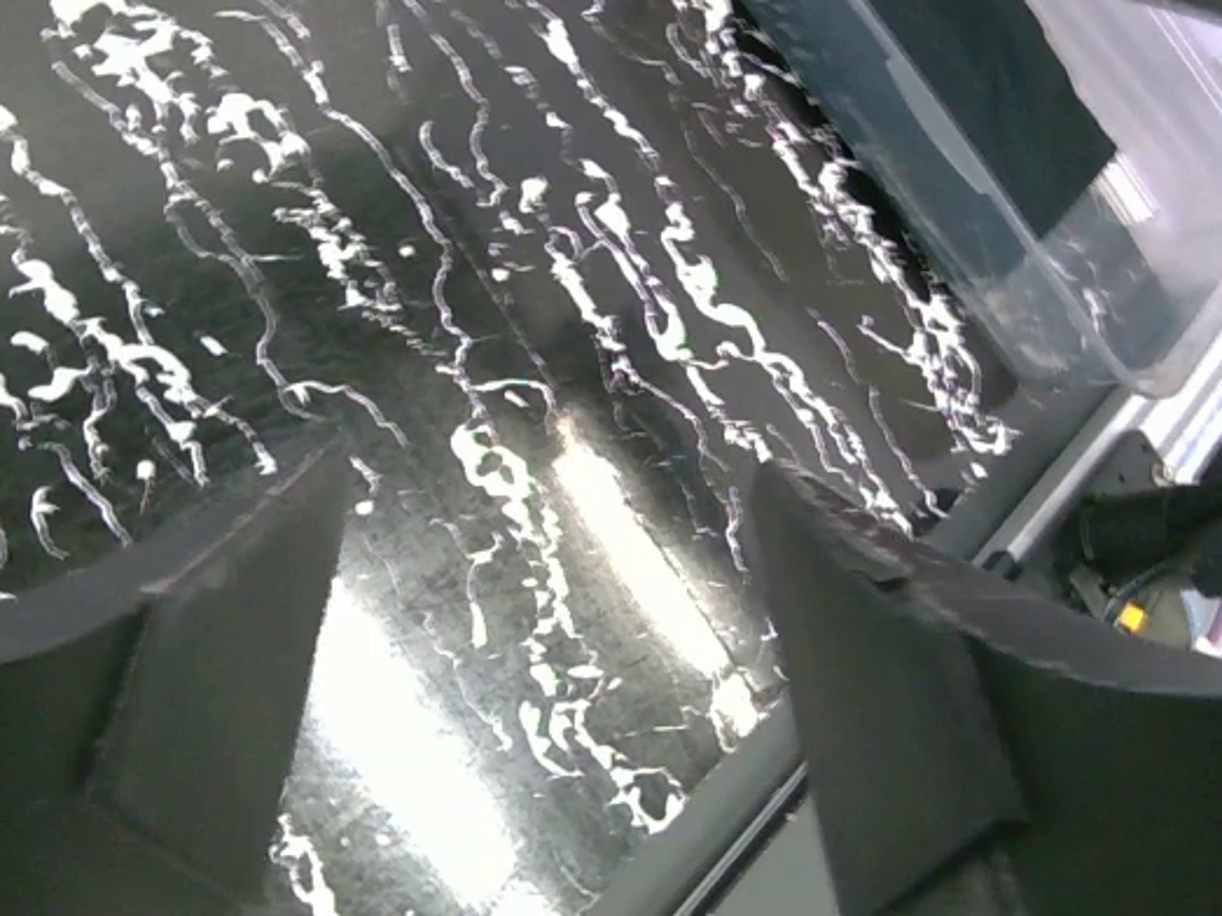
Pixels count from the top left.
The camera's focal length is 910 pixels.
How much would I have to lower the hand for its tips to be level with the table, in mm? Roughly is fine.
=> ~261 millimeters
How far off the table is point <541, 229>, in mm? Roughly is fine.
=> ~0 millimeters
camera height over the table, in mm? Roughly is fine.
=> ~396 millimeters
